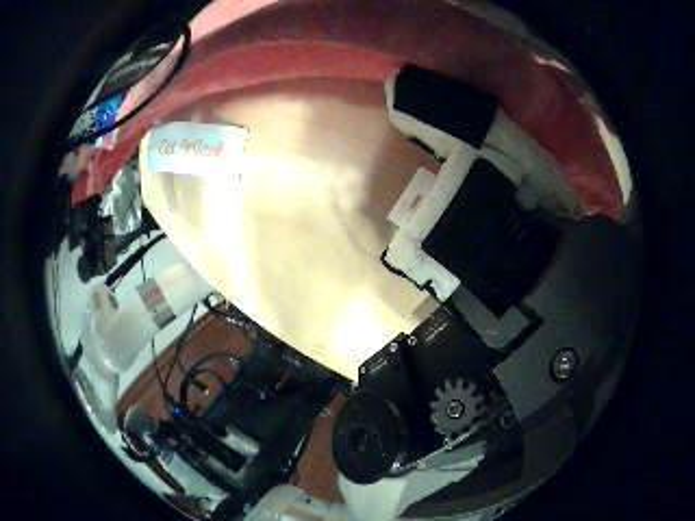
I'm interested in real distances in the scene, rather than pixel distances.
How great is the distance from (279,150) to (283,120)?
0.02 metres

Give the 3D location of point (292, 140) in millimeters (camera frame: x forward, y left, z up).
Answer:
(80, 29, 67)

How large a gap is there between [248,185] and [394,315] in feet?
0.47

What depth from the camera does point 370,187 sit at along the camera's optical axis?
0.08 m

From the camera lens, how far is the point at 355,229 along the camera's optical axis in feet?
0.30

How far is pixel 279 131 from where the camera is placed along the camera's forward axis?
0.261 feet

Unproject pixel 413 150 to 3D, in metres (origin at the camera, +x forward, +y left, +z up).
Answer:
(0.063, -0.033, 0.048)

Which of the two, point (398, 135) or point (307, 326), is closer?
point (398, 135)

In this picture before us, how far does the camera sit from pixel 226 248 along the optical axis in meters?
0.15

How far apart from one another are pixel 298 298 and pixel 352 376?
13.5 cm

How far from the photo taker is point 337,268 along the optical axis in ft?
0.36

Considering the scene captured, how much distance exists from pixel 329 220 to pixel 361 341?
11.1cm

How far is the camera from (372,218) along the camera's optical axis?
0.09 m

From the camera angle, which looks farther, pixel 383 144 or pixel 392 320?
pixel 392 320

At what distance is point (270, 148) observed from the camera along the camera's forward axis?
0.09 m

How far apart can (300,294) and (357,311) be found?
0.05m

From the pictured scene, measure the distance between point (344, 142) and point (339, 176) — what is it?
18mm

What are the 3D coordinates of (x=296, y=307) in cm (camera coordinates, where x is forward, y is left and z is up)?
(14.9, 4.3, -4.8)

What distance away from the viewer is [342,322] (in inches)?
5.28

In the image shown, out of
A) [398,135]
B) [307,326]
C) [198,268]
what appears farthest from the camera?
[198,268]

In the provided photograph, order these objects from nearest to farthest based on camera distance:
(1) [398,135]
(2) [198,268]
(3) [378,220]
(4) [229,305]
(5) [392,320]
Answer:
(1) [398,135] < (3) [378,220] < (5) [392,320] < (2) [198,268] < (4) [229,305]

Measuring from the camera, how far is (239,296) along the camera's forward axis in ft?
0.62

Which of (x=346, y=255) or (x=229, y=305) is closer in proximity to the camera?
(x=346, y=255)
